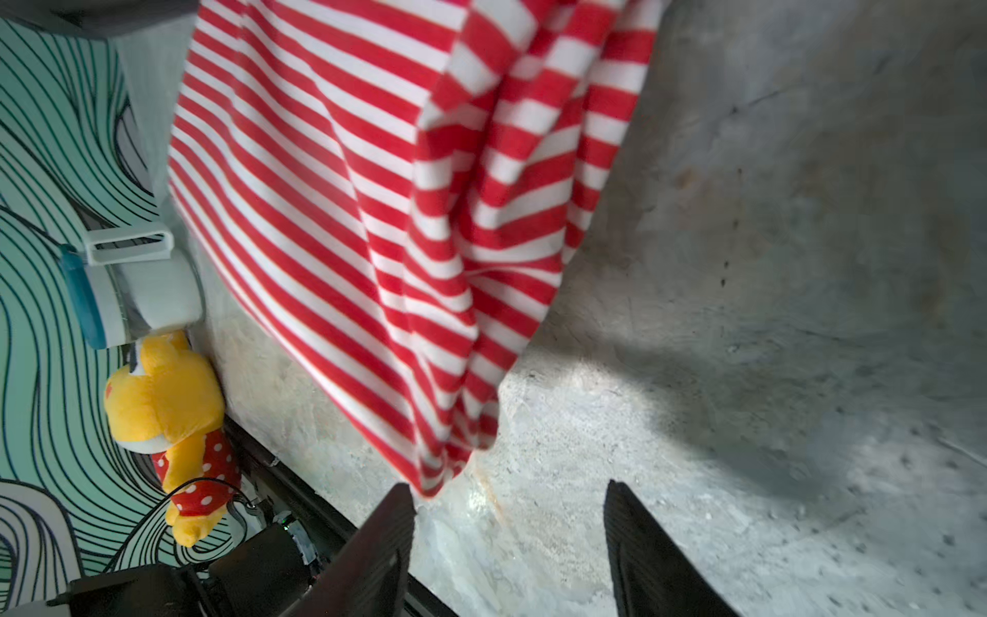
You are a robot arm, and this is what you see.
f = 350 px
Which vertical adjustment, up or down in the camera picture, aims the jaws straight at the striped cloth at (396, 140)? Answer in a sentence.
From the wrist cam's viewpoint, getting the tool on the striped cloth means going up.
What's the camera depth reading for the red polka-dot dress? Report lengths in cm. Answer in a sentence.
The camera sees the red polka-dot dress at a depth of 35.7 centimetres.
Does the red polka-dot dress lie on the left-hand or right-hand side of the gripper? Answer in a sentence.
From the hand's current position, the red polka-dot dress is to the left.
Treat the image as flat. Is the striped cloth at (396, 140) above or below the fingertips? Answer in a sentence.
In the image, the striped cloth at (396, 140) is above the fingertips.
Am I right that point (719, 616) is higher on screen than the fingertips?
No.
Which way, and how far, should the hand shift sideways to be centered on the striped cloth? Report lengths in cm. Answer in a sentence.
Seen from the wrist camera, the striped cloth is offset from the fingertips by 2.5 centimetres to the left.
